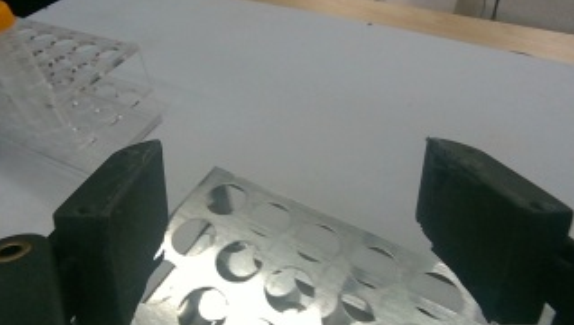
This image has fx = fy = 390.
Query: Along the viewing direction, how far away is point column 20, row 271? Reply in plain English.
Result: Somewhere near 5.8 centimetres.
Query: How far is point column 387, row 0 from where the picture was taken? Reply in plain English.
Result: I'd estimate 208.2 centimetres.
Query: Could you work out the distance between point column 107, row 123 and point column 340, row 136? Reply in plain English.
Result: roughly 17.7 centimetres
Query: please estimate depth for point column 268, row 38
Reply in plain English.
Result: Around 42.4 centimetres.
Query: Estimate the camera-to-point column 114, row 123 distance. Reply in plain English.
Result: Somewhere near 28.7 centimetres.
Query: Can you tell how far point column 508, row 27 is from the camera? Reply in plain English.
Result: 46.2 centimetres.
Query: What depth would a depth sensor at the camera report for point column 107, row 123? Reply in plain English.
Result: I'd say 28.2 centimetres.
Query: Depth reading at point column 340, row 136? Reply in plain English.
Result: About 31.4 centimetres from the camera.
